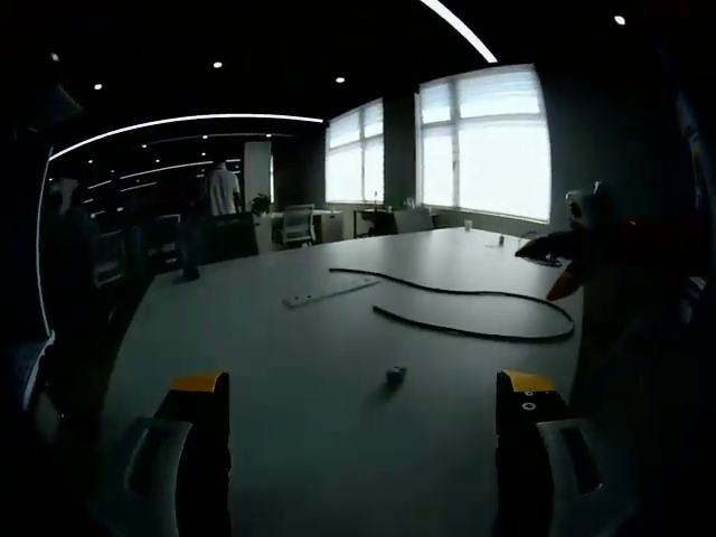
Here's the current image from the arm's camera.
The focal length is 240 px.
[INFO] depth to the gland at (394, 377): 314mm.
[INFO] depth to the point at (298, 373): 333mm.
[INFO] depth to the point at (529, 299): 564mm.
